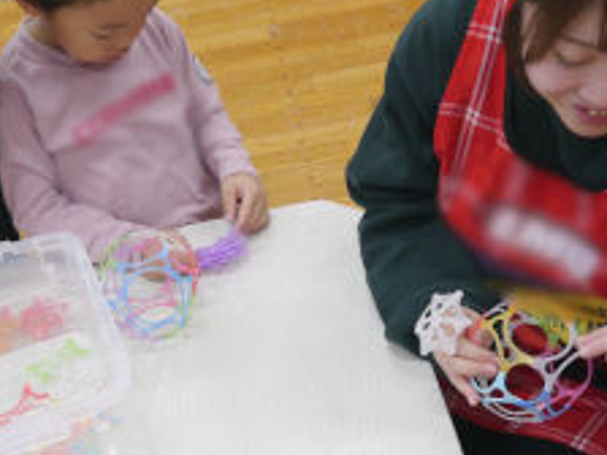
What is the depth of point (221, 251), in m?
1.12
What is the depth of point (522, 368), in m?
1.03
